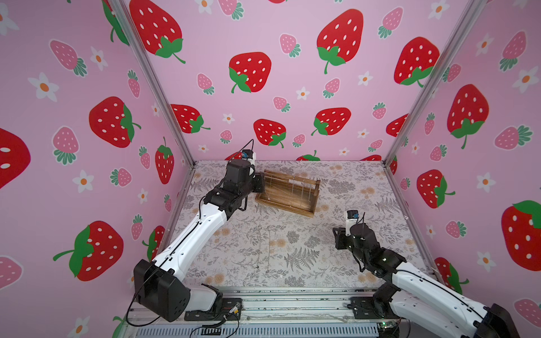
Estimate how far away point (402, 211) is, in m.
1.05
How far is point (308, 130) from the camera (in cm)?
111.0
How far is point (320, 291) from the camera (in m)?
0.82
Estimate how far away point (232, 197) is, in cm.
55.1
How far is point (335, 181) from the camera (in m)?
1.16
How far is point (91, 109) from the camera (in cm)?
61.1
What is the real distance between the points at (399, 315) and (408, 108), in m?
0.91
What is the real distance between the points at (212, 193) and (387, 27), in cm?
86.4
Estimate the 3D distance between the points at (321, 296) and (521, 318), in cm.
56.2
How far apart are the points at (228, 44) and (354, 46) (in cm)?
49.6
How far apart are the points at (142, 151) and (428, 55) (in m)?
1.22
